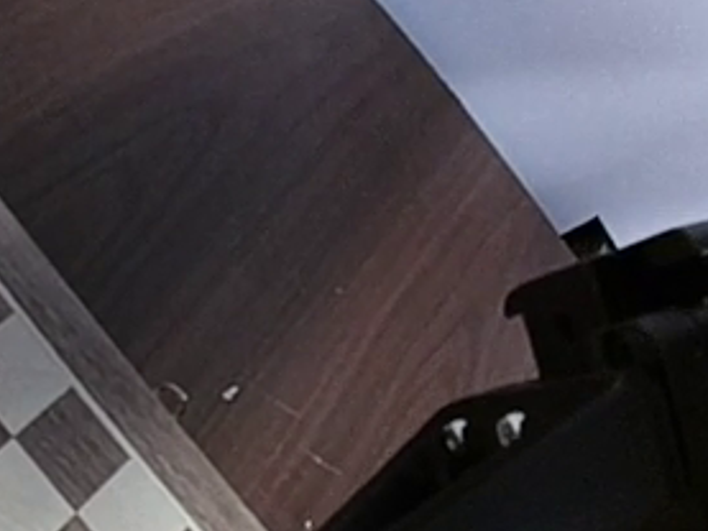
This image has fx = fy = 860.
the spot at pixel <113, 225> camera range: 34 centimetres
Euclidean distance the spot at pixel <172, 77> to the spot at pixel <118, 157>: 7 centimetres
farther from camera (the spot at pixel <118, 157> vs the spot at pixel <678, 310>): the spot at pixel <118, 157>
viewer distance to the spot at pixel <269, 527>: 33 centimetres
